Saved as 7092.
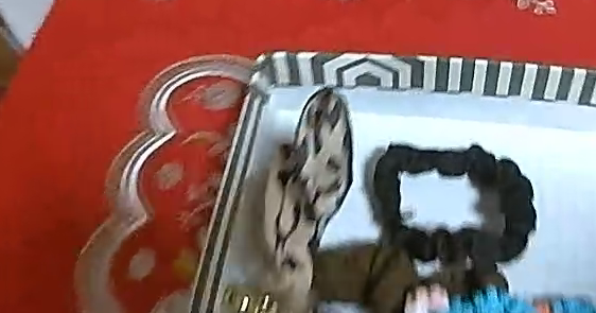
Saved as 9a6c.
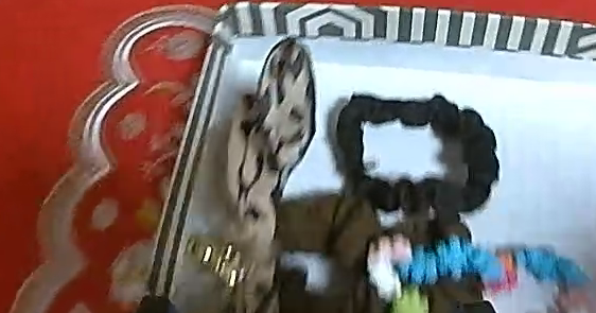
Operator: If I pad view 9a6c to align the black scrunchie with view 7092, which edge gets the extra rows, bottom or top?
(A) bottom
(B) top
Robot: (B) top
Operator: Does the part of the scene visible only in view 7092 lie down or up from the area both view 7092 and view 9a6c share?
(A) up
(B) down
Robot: (A) up
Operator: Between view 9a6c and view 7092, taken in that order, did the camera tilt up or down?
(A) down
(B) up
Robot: (B) up
